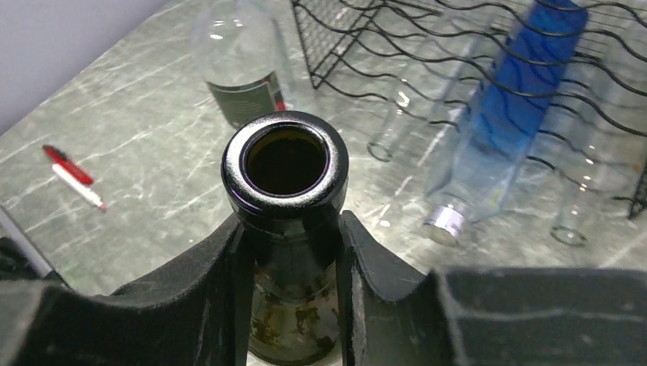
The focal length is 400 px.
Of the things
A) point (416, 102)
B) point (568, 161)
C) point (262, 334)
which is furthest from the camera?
point (416, 102)

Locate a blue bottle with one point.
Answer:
(516, 80)

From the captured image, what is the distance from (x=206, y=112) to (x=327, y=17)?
22.7cm

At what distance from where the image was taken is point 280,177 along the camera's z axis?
4.42 inches

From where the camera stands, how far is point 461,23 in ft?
1.745

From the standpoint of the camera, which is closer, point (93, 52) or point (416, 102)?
point (416, 102)

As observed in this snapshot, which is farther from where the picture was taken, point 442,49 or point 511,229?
point 442,49

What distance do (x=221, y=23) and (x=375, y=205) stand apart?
23.6 cm

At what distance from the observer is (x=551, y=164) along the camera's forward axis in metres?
0.409

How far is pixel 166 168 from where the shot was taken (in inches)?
18.99

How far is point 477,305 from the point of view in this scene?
0.108 feet

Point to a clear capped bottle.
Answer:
(235, 53)

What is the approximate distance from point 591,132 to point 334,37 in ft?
1.102

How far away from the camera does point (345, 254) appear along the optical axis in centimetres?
11.1

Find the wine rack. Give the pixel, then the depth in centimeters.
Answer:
(469,6), 53.8 centimeters

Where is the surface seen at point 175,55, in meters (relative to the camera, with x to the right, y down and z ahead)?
(-0.221, -0.190, 0.581)

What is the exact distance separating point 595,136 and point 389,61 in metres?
0.250

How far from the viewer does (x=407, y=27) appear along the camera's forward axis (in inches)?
21.47

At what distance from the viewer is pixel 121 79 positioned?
571 millimetres

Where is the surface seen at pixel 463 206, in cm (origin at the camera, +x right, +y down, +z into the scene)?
(12.1, 2.0, 34.7)
